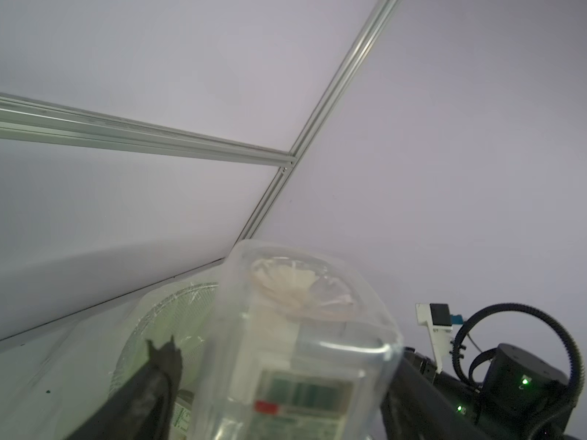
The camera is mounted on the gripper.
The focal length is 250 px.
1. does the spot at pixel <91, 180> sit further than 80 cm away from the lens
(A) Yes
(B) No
B
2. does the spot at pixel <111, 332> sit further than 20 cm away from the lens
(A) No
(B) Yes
B
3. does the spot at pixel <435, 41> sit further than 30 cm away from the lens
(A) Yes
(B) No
A
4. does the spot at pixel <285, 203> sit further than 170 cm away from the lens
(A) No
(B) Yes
A
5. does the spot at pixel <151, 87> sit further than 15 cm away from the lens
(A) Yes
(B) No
A
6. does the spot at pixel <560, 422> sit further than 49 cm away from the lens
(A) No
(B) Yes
A
